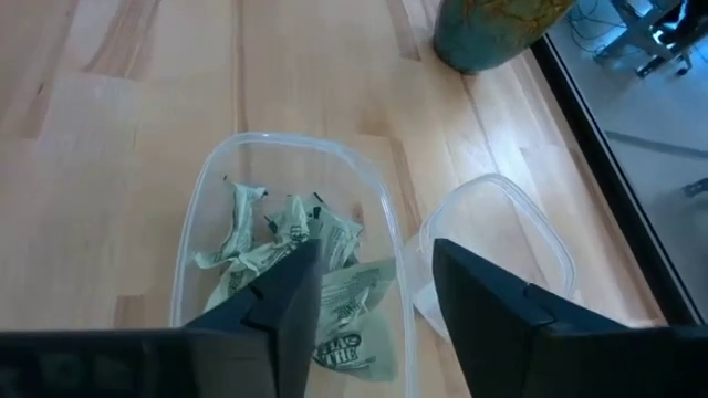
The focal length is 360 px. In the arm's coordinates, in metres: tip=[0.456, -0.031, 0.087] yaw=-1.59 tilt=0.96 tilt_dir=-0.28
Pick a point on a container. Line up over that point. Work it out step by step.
Container: pixel (299, 165)
Spot straight below the gripper: (326, 310)
Offset right in the picture: about -0.014 m
Offset up in the picture: about 0.097 m
Picture right, in the arm's axes = (cos(yaw), sin(yaw)) = (cos(-1.59), sin(-1.59)) = (-0.019, -1.000)
Picture up, in the arm's axes = (-sin(yaw), cos(yaw)) = (1.000, -0.019)
Move = offset right * picture right + offset up * picture up = -0.014 * (-0.019, -1.000) + 0.097 * (1.000, -0.019) = (0.097, 0.012) m
Goal = tip + move = (0.456, -0.031) + (0.097, 0.012) = (0.553, -0.019) m
Distance to move = sqrt(0.097^2 + 0.012^2) = 0.098 m
Lined up before moving (within 0.02 m)? 0.098 >= 0.02, so no
